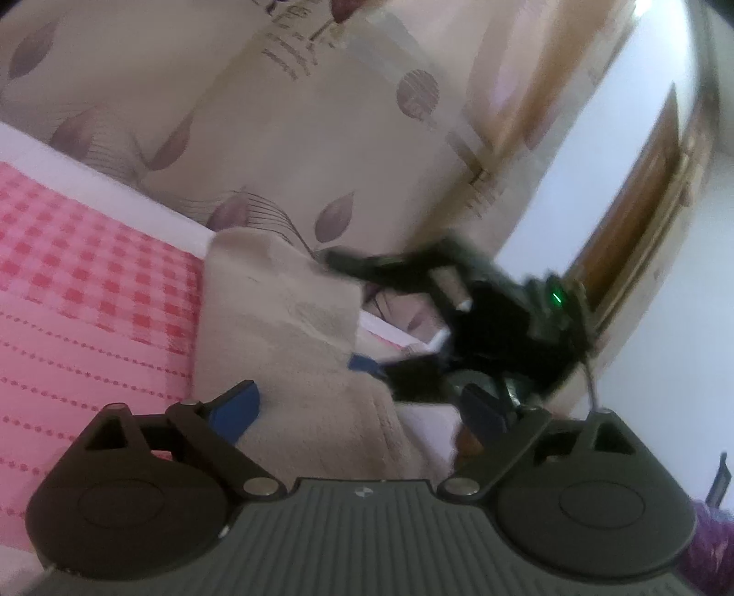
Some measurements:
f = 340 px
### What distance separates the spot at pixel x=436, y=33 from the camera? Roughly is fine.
about 370 mm

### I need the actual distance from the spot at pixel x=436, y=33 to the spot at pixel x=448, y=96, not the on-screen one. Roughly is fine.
about 109 mm

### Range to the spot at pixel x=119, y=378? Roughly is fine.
about 147 mm

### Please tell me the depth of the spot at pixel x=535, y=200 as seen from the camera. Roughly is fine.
about 702 mm

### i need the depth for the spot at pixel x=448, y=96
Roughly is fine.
about 451 mm

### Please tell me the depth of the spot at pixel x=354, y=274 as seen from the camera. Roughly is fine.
about 179 mm

